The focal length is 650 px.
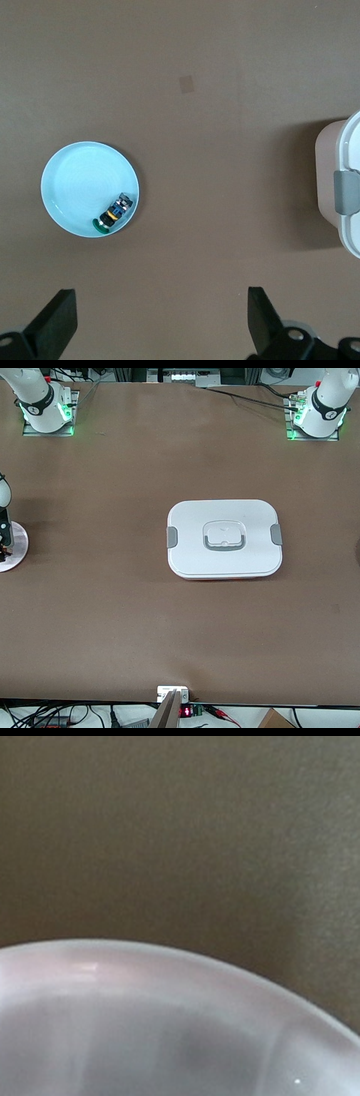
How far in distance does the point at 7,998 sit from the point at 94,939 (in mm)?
29

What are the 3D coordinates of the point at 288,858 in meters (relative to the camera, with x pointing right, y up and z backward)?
(0.025, 0.013, -0.158)

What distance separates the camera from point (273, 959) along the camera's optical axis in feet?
0.519

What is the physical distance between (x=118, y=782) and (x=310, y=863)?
5.0 centimetres

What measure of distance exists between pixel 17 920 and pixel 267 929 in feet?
0.203

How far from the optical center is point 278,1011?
0.148 m

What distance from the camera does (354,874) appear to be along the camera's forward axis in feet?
0.516

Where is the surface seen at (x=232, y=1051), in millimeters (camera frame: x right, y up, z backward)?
(12, -33, -155)

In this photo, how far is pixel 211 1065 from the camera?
15.6 centimetres

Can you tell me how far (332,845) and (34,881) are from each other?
0.072 metres

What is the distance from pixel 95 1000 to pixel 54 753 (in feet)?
0.201

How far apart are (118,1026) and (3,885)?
0.150 ft

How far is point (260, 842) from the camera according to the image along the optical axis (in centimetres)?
15.9

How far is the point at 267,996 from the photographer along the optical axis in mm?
147

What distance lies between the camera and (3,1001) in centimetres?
15.7

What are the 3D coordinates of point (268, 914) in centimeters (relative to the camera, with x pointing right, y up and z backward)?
(2.1, 0.0, -15.8)

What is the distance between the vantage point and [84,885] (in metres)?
0.161

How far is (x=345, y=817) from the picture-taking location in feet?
0.517
